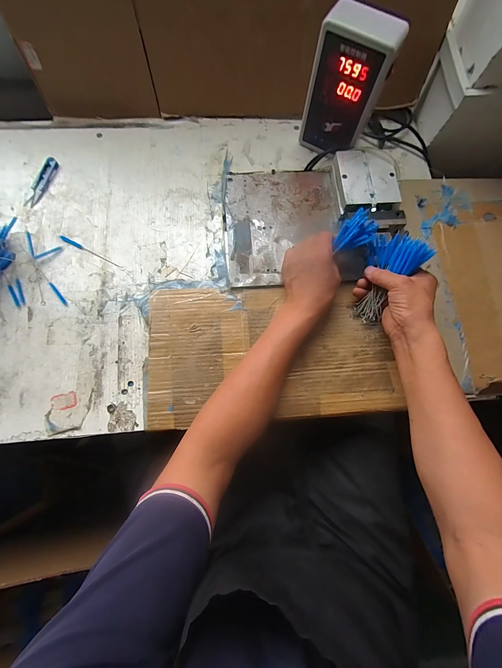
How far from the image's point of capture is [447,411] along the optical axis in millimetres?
305

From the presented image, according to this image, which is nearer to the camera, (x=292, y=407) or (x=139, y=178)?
(x=292, y=407)

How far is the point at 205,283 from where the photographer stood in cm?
44.7

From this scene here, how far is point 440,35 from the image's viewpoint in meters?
0.462

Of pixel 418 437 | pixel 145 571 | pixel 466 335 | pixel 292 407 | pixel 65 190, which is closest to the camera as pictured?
pixel 145 571

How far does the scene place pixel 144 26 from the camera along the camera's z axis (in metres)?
0.443

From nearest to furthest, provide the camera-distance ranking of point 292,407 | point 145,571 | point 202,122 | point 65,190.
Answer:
1. point 145,571
2. point 292,407
3. point 65,190
4. point 202,122

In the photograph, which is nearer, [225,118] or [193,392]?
[193,392]

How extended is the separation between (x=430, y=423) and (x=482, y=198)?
18.86 inches

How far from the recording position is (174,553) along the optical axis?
22.9 cm

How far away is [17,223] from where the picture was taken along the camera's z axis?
0.456 meters

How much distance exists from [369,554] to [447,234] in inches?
21.68

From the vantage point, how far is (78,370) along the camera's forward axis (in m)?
0.407

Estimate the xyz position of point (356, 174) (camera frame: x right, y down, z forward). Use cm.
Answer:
(18.1, -27.4, 45.2)

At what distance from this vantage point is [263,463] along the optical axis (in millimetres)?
458

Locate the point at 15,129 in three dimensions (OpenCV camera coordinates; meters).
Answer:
(-0.460, -0.401, 0.516)

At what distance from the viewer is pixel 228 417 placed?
33.1cm

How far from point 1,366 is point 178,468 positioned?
1.096ft

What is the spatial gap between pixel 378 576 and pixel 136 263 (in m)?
0.613

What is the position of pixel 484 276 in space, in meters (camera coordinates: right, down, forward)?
(0.410, -0.101, 0.463)

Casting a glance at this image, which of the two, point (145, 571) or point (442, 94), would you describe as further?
point (442, 94)

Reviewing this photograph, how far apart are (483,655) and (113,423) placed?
1.435 feet

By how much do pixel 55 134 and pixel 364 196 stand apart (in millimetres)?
610
